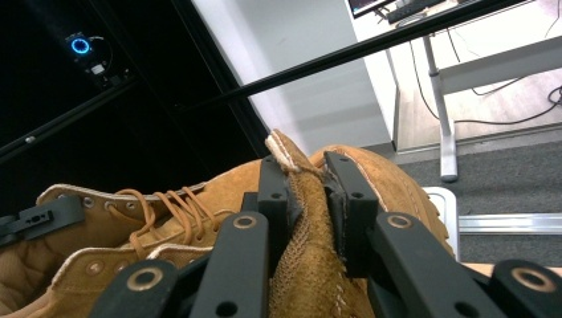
* **the point at (x=121, y=84) camera range:** 1.21 metres
* **real distance the point at (x=341, y=138) to the point at (x=218, y=49):** 0.88 metres
* **the point at (x=553, y=235) z distance from camera:** 0.96 metres
* **nearer item, the point at (x=341, y=138) vs the point at (x=218, y=49):** the point at (x=218, y=49)
* **larger camera distance the point at (x=76, y=15) or the point at (x=427, y=106):** the point at (x=427, y=106)
* **range to the point at (x=44, y=220):** 0.20 metres
